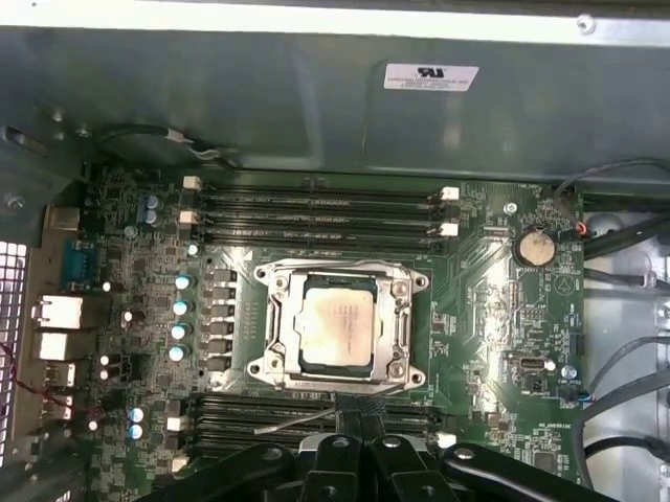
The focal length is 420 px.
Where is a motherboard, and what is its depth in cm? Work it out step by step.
Pixel: (270, 295)
Endpoints: (99, 333), (581, 333)
Apparent span = 581 - 99 = 482 px
Real span ~ 28.7 cm
Distance from the camera = focal length * real span / apparent span = 420 * 28.7 / 482 = 25.0 cm
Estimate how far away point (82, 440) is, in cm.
24.4
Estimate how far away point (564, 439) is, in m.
0.238
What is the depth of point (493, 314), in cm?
24.5
